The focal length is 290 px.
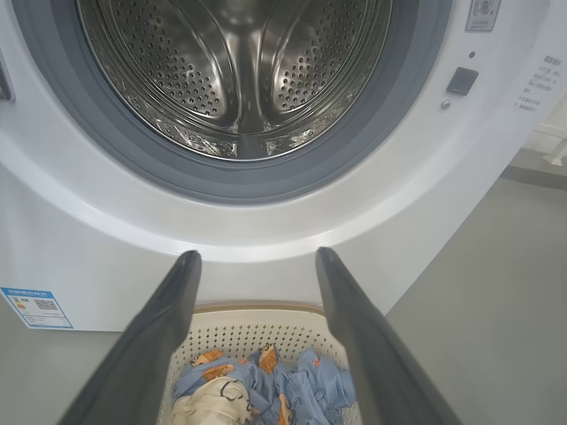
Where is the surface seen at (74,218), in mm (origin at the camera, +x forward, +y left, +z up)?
(280, 212, -6)

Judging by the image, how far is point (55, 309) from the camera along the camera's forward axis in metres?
0.38

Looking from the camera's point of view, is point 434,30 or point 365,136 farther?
point 365,136

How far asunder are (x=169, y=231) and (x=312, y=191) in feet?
0.56

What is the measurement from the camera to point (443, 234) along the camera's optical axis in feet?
1.23

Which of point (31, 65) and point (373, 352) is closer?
point (373, 352)

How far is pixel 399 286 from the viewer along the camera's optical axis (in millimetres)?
445

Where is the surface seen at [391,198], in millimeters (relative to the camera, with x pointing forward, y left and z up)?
(331, -120, 15)

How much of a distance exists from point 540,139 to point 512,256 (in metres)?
0.85

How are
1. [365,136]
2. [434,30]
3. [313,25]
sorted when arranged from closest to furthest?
[434,30]
[365,136]
[313,25]

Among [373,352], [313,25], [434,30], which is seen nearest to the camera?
[373,352]

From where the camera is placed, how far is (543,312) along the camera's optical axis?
0.71 meters

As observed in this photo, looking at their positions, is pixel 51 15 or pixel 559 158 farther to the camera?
pixel 559 158

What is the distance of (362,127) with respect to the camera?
28.3 centimetres

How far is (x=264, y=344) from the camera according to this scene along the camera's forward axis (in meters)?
0.46

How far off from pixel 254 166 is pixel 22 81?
0.21 m

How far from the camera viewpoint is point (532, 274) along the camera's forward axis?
2.672ft

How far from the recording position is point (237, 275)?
0.38 meters

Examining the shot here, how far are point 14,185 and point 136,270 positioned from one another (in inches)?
6.07

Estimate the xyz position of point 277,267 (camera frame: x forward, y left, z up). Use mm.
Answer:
(377, 8, -72)

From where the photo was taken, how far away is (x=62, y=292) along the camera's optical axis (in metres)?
0.36

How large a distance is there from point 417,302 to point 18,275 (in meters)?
0.71

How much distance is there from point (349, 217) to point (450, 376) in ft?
1.36
